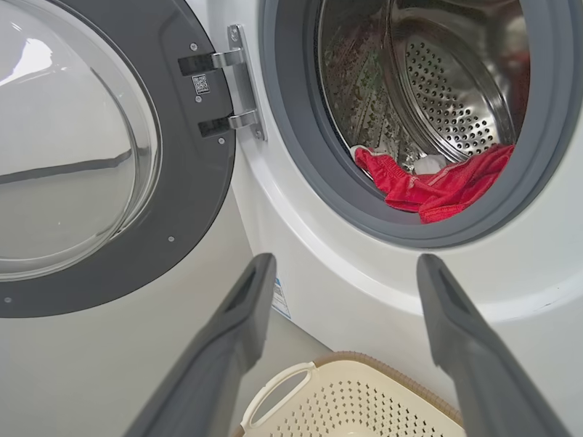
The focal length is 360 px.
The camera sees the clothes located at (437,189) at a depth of 0.376 meters.
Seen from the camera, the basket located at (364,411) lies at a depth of 0.466 meters.
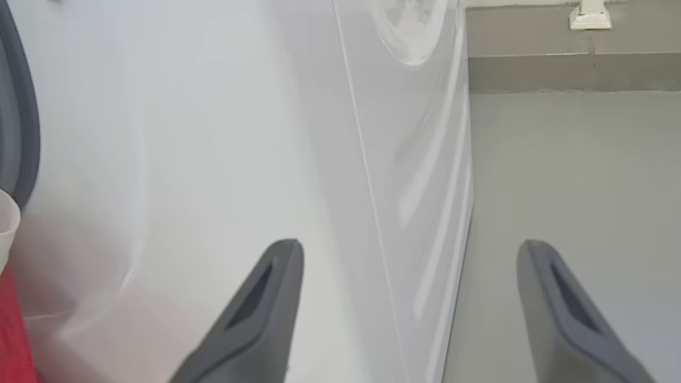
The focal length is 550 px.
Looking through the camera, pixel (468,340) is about 0.542 meters away.
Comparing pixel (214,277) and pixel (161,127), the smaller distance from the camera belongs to pixel (161,127).
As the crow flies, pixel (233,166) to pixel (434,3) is 0.251 meters.
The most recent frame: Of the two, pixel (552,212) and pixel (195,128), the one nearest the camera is pixel (195,128).
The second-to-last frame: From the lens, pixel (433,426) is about 0.384 meters away.
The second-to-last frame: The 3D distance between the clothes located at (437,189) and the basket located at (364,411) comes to 0.306 meters.
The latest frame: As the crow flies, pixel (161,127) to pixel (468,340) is 0.423 meters.
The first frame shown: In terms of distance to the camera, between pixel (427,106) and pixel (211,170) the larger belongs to pixel (427,106).
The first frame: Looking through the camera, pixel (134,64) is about 0.384 meters away.
